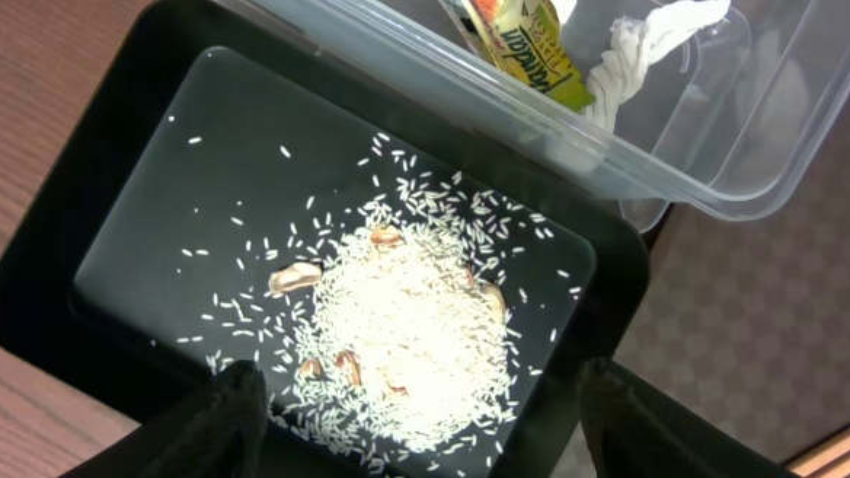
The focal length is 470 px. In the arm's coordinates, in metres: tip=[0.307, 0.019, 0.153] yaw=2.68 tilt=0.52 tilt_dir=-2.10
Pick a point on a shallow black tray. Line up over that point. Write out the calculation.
Shallow black tray: pixel (83, 341)
Where the gripper would land: (405, 297)
Gap right in the picture ≈ -0.169 m
Gap up in the picture ≈ -0.025 m
Picture right, in the arm's axes = (cos(yaw), sin(yaw)) = (cos(2.68), sin(2.68)) = (-0.895, 0.445)
Picture up, in the arm's axes = (-sin(yaw), cos(yaw)) = (-0.445, -0.895)
Move = gap right × picture right + gap up × picture up = -0.169 × (-0.895, 0.445) + (-0.025) × (-0.445, -0.895) = (0.162, -0.053) m
New position = tip + move = (0.307, 0.019) + (0.162, -0.053) = (0.469, -0.034) m
Distance to move = √(0.162² + (-0.053)²) = 0.170 m
Lined up before the move (within 0.02 m)? 0.170 ≥ 0.02, so no
